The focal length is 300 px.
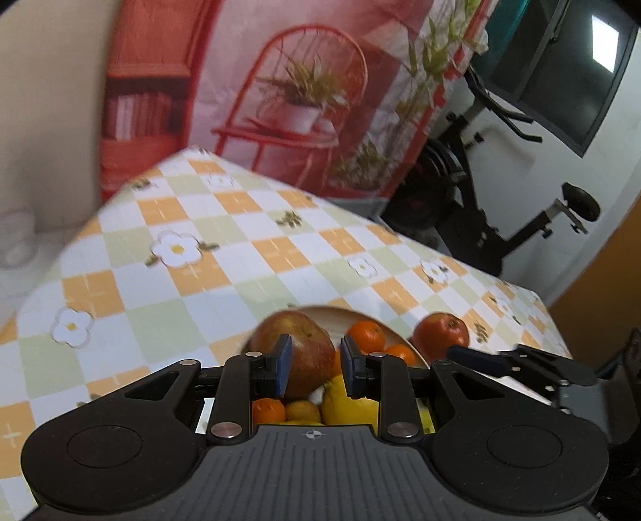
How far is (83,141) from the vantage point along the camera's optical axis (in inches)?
25.11

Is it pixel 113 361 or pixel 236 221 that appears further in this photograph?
pixel 236 221

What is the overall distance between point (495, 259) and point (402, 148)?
2.091ft

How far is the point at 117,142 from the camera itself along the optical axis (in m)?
0.512

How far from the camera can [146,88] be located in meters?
0.468

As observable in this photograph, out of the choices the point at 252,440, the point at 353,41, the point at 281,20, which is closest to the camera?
the point at 252,440

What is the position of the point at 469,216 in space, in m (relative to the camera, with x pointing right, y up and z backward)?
(0.697, 0.247, -1.204)

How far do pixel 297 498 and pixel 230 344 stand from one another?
0.216 metres

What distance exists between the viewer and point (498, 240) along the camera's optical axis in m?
1.124

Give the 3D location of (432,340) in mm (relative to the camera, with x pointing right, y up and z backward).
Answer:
(124, -73, -292)

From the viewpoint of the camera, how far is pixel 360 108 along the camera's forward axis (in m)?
0.883

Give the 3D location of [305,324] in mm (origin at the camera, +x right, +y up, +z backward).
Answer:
(-6, -39, -215)

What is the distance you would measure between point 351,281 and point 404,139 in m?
0.997

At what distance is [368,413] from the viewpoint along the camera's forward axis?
182 millimetres

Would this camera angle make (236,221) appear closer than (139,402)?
No

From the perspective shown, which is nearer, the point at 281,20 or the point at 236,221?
the point at 236,221

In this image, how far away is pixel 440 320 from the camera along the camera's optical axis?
11.69 inches

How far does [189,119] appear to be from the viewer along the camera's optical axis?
59.2 cm

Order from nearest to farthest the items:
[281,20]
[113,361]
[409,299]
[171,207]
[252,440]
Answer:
1. [252,440]
2. [113,361]
3. [171,207]
4. [409,299]
5. [281,20]

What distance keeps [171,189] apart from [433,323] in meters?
0.368

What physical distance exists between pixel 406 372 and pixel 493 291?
54.7 cm

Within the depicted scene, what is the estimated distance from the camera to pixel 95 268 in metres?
0.234

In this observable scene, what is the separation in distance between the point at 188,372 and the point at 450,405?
0.259 feet
